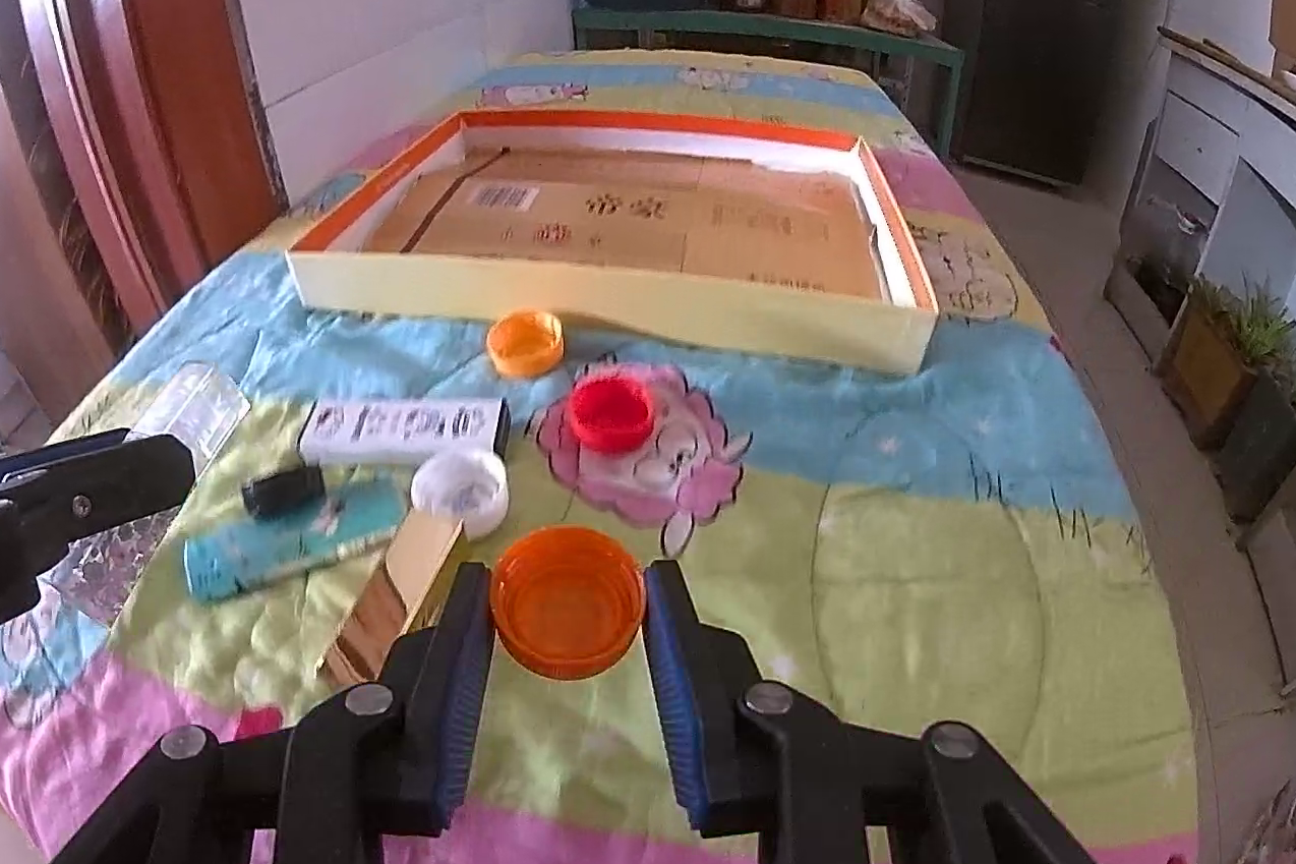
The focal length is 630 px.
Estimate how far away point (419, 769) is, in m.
0.064
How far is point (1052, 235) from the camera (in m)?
1.441
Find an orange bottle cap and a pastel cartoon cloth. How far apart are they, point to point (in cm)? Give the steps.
Orange bottle cap: pixel (569, 595), depth: about 11.4 cm
Pastel cartoon cloth: pixel (920, 550), depth: about 17.7 cm
Difference in the image plane: about 11.4 cm
Depth difference = 17.7 - 11.4 = 6.3 cm
Distance = sqrt(difference in the image plane^2 + depth difference^2) = sqrt(11.4^2 + 6.3^2) = 13.0 cm
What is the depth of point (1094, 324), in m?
1.109
